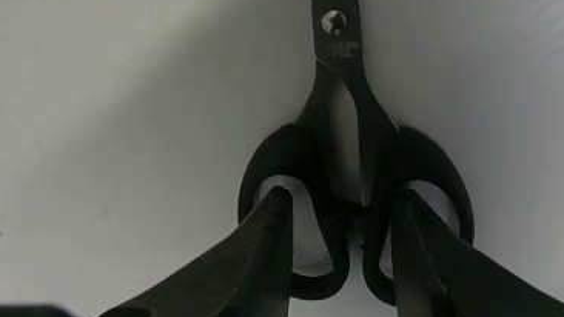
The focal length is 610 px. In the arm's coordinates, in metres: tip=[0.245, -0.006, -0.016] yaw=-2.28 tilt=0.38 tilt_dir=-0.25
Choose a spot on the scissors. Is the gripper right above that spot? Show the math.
Scissors: pixel (398, 157)
Where the gripper would land: (341, 202)
Offset right in the picture ≈ 0.013 m
Offset up in the picture ≈ 0.018 m
Picture right, in the arm's axes = (cos(yaw), sin(yaw)) = (cos(-2.28), sin(-2.28)) = (-0.651, -0.759)
Picture up, in the arm's axes = (-sin(yaw), cos(yaw)) = (0.759, -0.651)
Move = offset right × picture right + offset up × picture up = 0.013 × (-0.651, -0.759) + 0.018 × (0.759, -0.651) = (0.005, -0.022) m
Goal = tip + move = (0.245, -0.006) + (0.005, -0.022) = (0.250, -0.028) m
Length of the move = √(0.005² + (-0.022)²) = 0.023 m
Lined up (within 0.02 m)? 0.023 ≥ 0.02, so no
